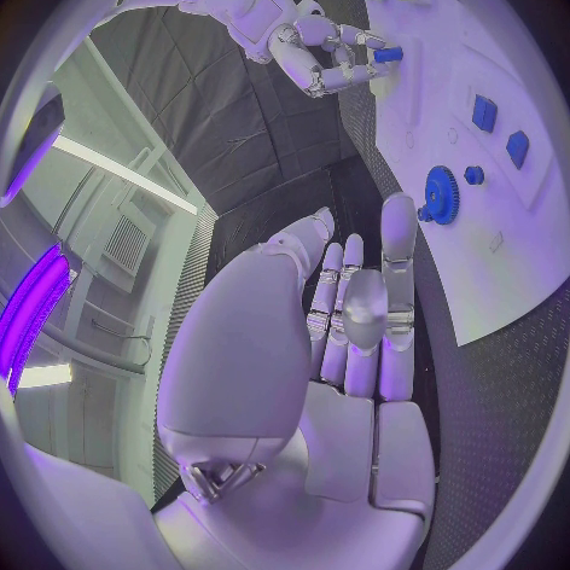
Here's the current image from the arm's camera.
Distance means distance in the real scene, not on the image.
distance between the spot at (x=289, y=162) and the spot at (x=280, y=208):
31.6 centimetres
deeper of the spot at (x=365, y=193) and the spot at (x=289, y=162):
The spot at (x=289, y=162)
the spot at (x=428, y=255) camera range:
21.0 centimetres
